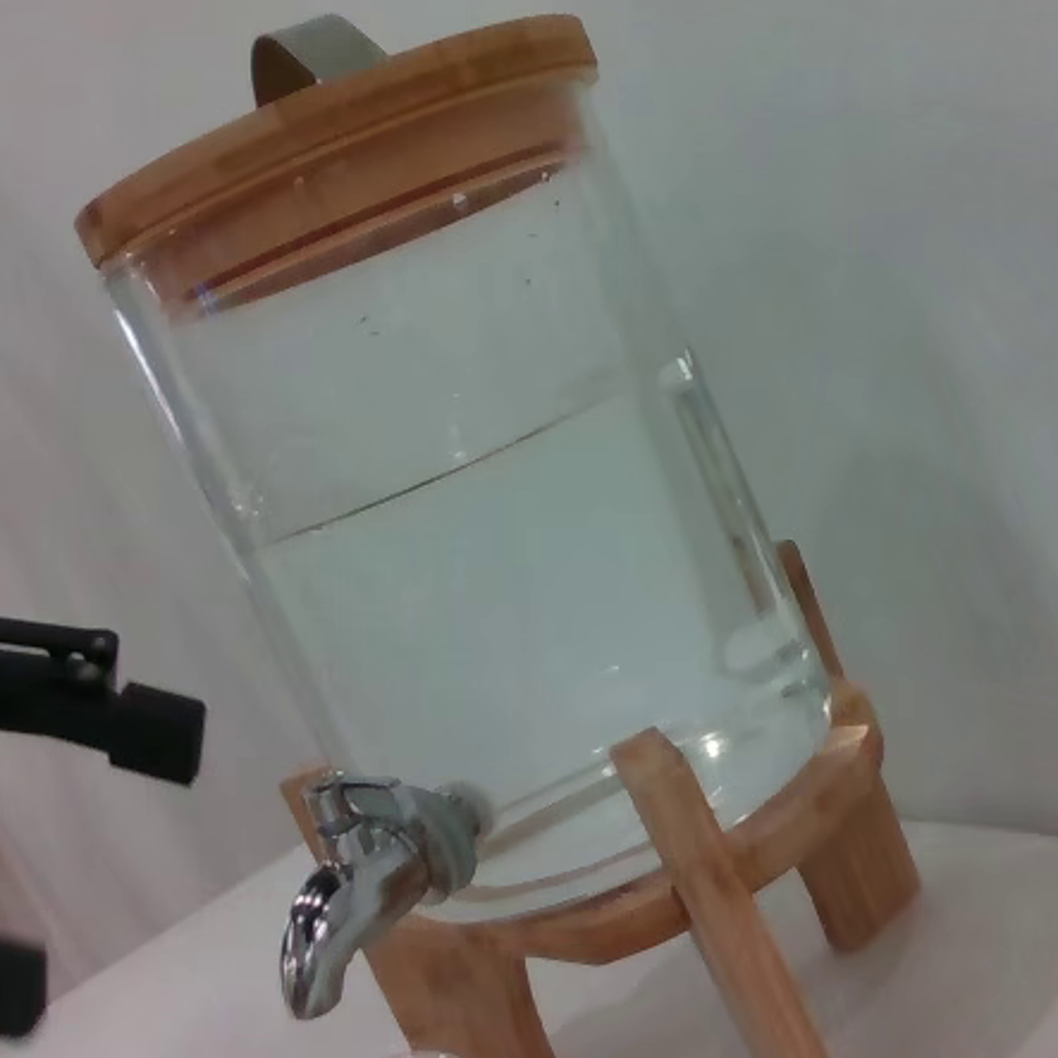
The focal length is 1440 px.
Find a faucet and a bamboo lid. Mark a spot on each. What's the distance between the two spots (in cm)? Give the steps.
Faucet: at (397, 841), depth ~ 40.2 cm
Bamboo lid: at (349, 165), depth ~ 37.0 cm
Difference across the image ~ 18.0 cm
Depth difference = 40.2 - 37.0 = 3.2 cm
Straight-line distance = sqrt(difference across the image**2 + depth difference**2) = sqrt(18.0**2 + 3.2**2) = 18.3 cm
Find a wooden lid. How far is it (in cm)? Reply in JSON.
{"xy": [280, 142], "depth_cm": 36.4}
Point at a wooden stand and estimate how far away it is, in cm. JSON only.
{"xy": [452, 977], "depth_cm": 49.4}
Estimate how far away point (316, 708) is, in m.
0.428
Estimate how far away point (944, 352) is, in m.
0.514
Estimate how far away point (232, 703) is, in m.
1.095
